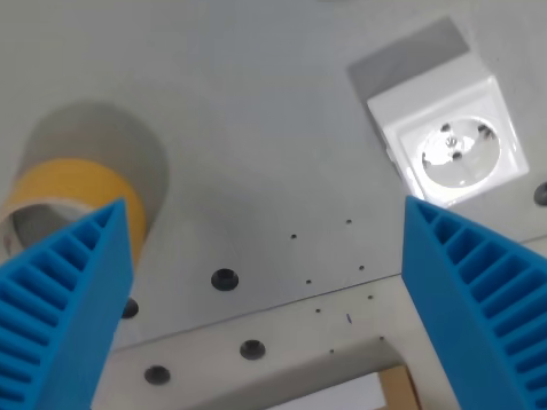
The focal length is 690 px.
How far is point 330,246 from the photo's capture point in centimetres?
44.7

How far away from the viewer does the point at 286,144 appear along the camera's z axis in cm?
41.4

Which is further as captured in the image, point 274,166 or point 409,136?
point 274,166

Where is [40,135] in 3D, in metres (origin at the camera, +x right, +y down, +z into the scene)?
(-0.136, -0.040, 0.405)

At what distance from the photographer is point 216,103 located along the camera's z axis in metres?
0.401

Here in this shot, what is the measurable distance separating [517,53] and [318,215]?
0.149 meters

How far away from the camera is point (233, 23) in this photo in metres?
0.381

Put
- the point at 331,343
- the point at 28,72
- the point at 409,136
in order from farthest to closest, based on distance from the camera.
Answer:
the point at 331,343, the point at 28,72, the point at 409,136

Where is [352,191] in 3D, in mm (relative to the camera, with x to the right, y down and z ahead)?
(49, -8, 430)

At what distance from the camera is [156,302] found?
46.1 cm

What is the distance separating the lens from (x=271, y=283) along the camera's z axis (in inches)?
18.03

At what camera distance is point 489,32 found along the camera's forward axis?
38.9cm

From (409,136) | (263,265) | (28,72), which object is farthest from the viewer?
(263,265)

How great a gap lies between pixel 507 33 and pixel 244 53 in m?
0.146

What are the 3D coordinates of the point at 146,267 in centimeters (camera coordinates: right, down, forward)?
(-8.3, 4.1, 44.9)

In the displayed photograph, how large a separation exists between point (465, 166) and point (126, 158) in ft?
0.640

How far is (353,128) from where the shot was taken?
411mm

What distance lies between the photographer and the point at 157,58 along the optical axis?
0.388 m

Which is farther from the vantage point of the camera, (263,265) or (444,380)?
(444,380)

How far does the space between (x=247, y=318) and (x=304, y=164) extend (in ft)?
0.393

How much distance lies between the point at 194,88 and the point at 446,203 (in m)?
0.155

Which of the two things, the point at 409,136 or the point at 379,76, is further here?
the point at 379,76

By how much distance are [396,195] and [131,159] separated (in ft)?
0.537
